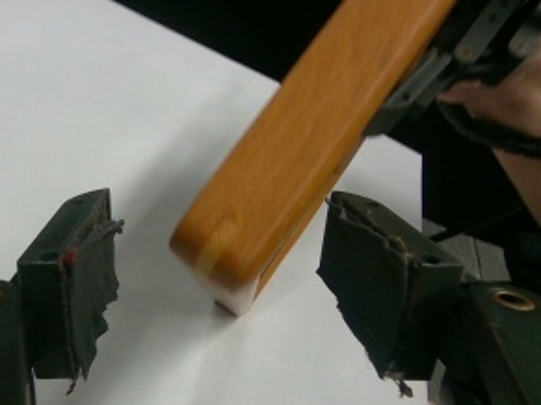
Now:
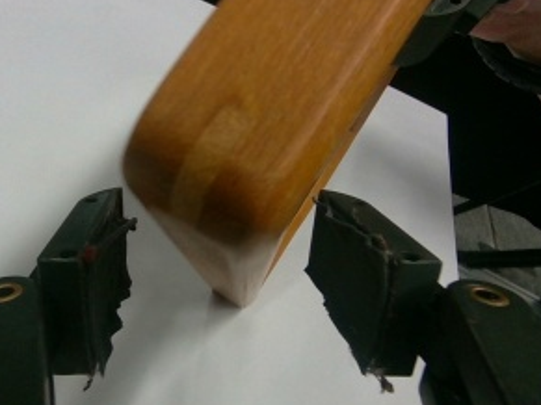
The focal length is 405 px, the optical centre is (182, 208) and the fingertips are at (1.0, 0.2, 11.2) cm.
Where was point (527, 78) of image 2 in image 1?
[481, 132]
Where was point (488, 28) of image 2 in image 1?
[451, 94]
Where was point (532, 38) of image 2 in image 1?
[484, 101]
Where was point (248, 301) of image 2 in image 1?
[244, 311]
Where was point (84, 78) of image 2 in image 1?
[102, 117]
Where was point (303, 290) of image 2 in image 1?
[306, 293]
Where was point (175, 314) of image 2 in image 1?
[171, 318]
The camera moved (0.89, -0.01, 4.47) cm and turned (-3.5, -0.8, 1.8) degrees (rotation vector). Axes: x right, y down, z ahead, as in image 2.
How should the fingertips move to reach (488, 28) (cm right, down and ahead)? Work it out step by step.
In image 1: (451, 94)
Lens distortion: small
Corrected for the turn = (451, 94) rotated by (3.5, 0.8, -1.8) degrees = (461, 57)
Parallax in y = 57 - 28 = 29 px
Pixels from centre = 57 - 208 = -151 px
Depth = (focal length × move down - pixels from centre × move ahead) / parallax = (405 × (-0.01) - (-151) × 4.47) / 29 = (-4.05 - (-674.97)) / 29 = 670.92 / 29 = 23.1 cm
Right of the camera ≈ 17.6 cm
Down from the camera ≈ -10.4 cm
From the fingertips = (right, down, depth) - fingertips = (17.6, -10.4, 23.1) - (1.0, 0.2, 11.2) = (16.6, -10.6, 11.9) cm
Would closing now pinch that exact spot? no
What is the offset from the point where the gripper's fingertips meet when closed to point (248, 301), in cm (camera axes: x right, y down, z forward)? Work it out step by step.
In image 1: (244, 311)
Lens distortion: small
Corrected for the turn = (244, 311) rotated by (3.5, 0.8, -1.8) degrees = (252, 283)
Parallax in y = 283 - 301 = -18 px
Pixels from centre = 283 - 208 = 75 px
Depth = (focal length × move down - pixels from centre × move ahead) / parallax = (405 × (-0.01) - 75 × 4.47) / (-18) = (-4.05 - 335.25) / (-18) = -339.3 / (-18) = 18.9 cm
Right of the camera = (x - centre x) × depth / focal length = (248 - 182) × 18.9 / 405 = 3.1 cm
Down from the camera = (y - centre y) × depth / focal length = (301 - 208) × 18.9 / 405 = 4.3 cm
From the fingertips = (right, down, depth) - fingertips = (3.1, 4.3, 18.9) - (1.0, 0.2, 11.2) = (2.1, 4.1, 7.7) cm
Would closing now pinch that exact spot? no
